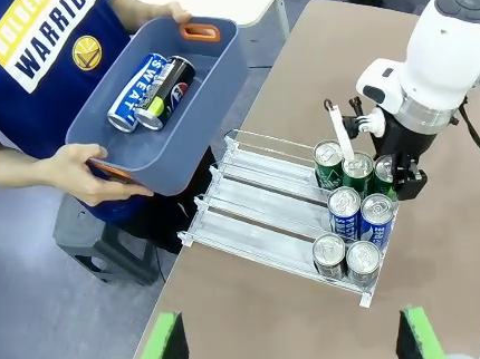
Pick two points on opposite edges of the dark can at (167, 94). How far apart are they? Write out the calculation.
Real span ≈ 5.0 cm
Edges: (152, 84), (179, 102)
Span in the image = √((179 - 152)² + (102 - 84)²) = 32 px
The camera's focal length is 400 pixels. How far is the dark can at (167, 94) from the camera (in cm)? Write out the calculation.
Depth = focal length × real span / span in the image = 400 × 5.0 / 32 = 62.5 cm
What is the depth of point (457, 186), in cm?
75.1
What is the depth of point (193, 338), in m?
0.697
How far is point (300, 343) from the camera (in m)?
0.669
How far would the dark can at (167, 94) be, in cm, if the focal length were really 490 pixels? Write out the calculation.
Depth = focal length × real span / span in the image = 490 × 5.0 / 32 = 76.6 cm
